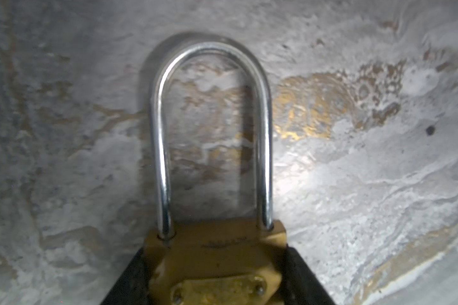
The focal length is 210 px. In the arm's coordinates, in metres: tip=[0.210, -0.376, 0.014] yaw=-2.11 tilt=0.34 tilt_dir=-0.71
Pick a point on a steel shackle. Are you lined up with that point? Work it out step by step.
Steel shackle: pixel (196, 45)
Spot straight below the gripper: (217, 253)
Offset right in the image: about -0.008 m
Offset up in the image: about 0.086 m
Image right, in the arm's axes = (cos(yaw), sin(yaw)) = (cos(-2.11), sin(-2.11)) = (-0.513, -0.858)
Image up, in the arm's axes = (-sin(yaw), cos(yaw)) = (0.858, -0.513)
Move = offset right * image right + offset up * image up = -0.008 * (-0.513, -0.858) + 0.086 * (0.858, -0.513) = (0.078, -0.037) m
Goal = tip + move = (0.210, -0.376) + (0.078, -0.037) = (0.288, -0.413) m
Length of the move = sqrt(0.078^2 + (-0.037)^2) = 0.086 m
Lined up (within 0.02 m)? 0.086 >= 0.02, so no
